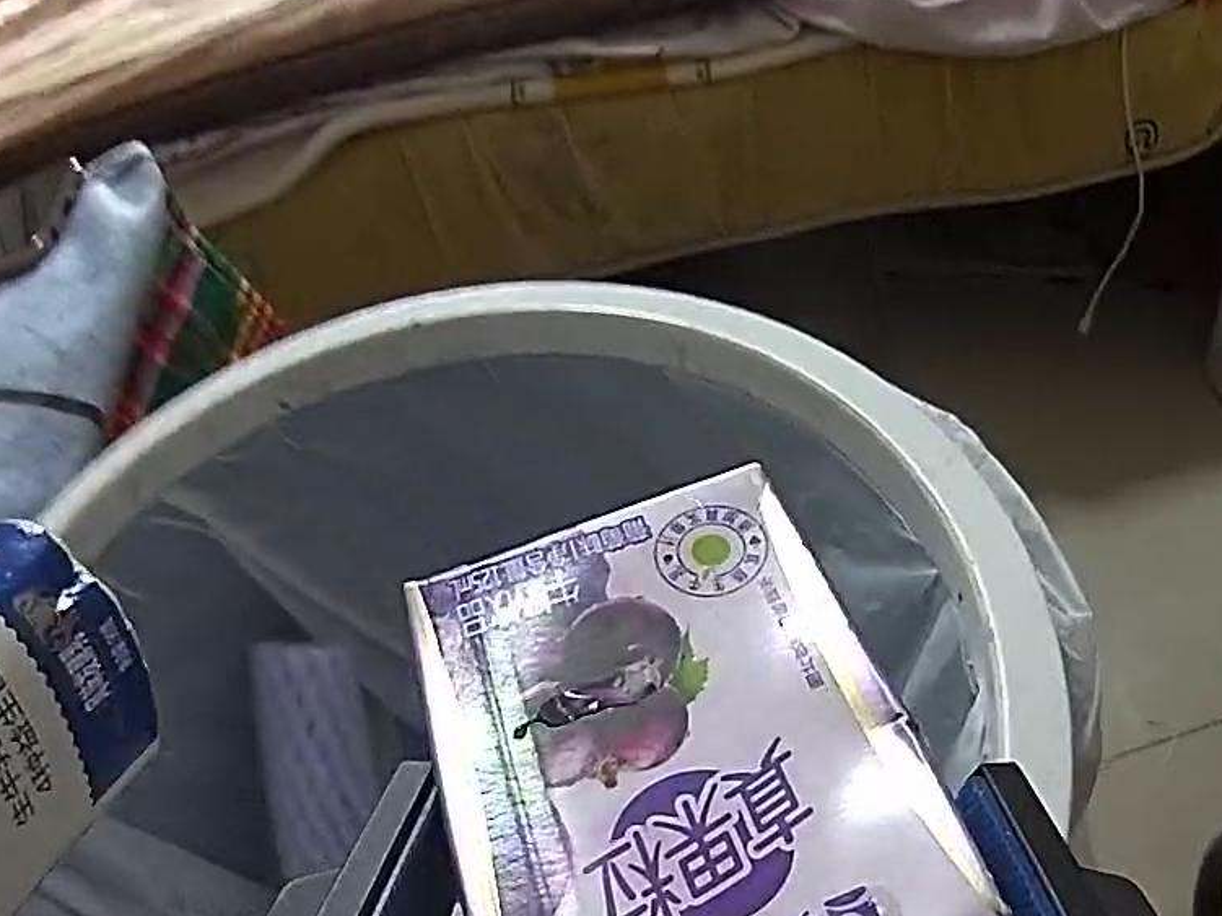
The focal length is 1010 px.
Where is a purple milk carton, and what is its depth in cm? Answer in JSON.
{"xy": [724, 885], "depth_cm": 9.4}
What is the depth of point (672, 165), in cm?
69.7
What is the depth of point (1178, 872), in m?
0.60
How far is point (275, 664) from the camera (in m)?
0.27
